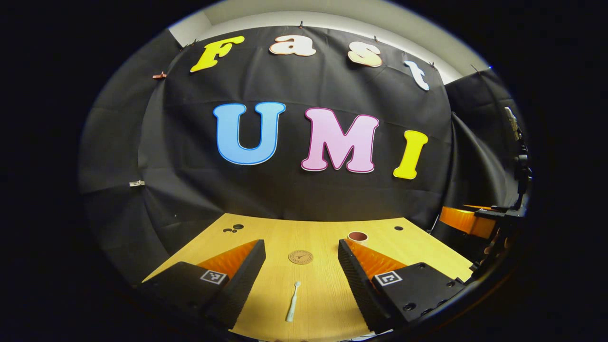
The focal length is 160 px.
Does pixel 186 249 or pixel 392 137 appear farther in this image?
pixel 392 137

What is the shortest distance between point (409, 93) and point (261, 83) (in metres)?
0.809

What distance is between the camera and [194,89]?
0.530 m

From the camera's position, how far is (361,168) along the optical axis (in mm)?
699

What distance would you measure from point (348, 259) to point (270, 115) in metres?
0.644

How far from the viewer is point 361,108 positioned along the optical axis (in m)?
0.625

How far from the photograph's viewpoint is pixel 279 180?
698 millimetres

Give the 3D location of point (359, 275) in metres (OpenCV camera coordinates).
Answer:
(0.039, 0.080, 0.078)

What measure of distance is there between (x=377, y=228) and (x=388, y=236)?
9.2 centimetres

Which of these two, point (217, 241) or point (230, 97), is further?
point (230, 97)

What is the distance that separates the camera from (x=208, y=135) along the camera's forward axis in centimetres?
59.1

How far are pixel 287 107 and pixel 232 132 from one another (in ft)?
0.908

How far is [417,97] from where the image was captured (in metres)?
0.600

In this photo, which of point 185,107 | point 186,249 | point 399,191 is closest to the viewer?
point 186,249

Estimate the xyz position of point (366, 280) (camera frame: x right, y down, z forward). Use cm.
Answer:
(4.1, 7.9, 7.0)

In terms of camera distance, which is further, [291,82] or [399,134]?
[399,134]

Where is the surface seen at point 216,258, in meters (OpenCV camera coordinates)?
(-0.072, 0.079, 0.093)

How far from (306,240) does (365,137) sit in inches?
23.44

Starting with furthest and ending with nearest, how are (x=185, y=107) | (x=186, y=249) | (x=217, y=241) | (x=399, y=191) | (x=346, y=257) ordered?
1. (x=399, y=191)
2. (x=185, y=107)
3. (x=217, y=241)
4. (x=186, y=249)
5. (x=346, y=257)

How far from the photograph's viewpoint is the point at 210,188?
655mm

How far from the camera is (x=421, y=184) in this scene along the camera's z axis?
2.407 ft

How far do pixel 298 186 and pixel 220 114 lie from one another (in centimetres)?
53.7

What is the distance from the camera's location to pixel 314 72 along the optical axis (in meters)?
0.578
